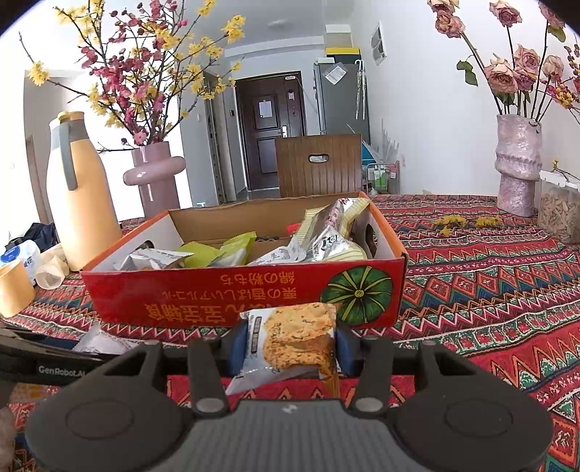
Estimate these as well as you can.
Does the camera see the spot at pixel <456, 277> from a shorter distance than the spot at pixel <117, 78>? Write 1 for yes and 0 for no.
1
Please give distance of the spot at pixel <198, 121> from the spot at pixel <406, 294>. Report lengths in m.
around 3.41 m
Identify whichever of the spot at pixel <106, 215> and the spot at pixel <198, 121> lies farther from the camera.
the spot at pixel <198, 121>
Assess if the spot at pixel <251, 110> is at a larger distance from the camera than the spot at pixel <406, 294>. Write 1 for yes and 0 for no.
1
